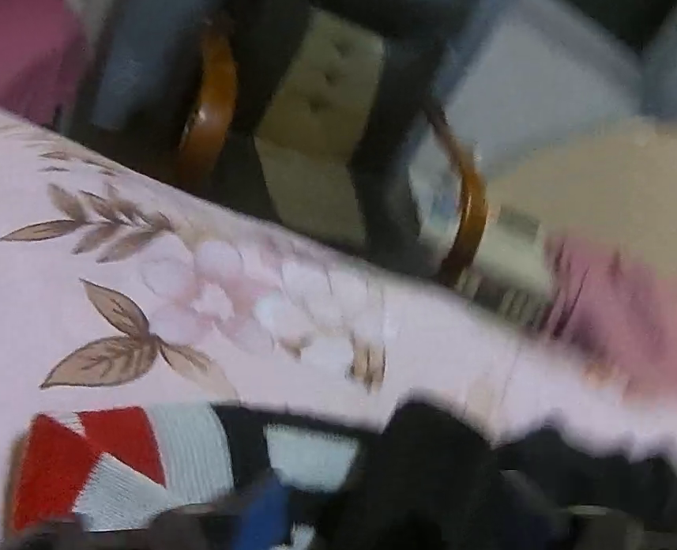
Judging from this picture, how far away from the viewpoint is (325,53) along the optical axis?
3.535 ft

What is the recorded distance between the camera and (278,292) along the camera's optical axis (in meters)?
0.208

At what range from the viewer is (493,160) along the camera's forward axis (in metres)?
1.540

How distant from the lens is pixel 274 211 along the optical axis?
956 millimetres

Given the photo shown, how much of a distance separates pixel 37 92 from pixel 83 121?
0.248 m

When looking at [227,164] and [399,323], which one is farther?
[227,164]

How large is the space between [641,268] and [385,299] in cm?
163.0

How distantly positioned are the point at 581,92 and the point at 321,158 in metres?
0.779

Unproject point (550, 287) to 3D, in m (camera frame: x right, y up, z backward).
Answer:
(0.535, -0.025, -1.441)

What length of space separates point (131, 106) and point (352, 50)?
1.756 ft

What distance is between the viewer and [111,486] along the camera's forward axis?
4.73 inches

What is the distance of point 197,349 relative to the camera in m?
0.175

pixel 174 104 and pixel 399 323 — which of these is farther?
pixel 174 104

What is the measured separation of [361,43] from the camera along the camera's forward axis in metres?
1.098

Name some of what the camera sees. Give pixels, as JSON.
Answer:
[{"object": "small garment", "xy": [131, 467]}]

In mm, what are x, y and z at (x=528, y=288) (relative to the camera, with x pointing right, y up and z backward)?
(458, -29, -1382)

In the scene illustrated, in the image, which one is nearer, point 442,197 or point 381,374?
point 381,374

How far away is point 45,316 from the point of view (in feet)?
0.514
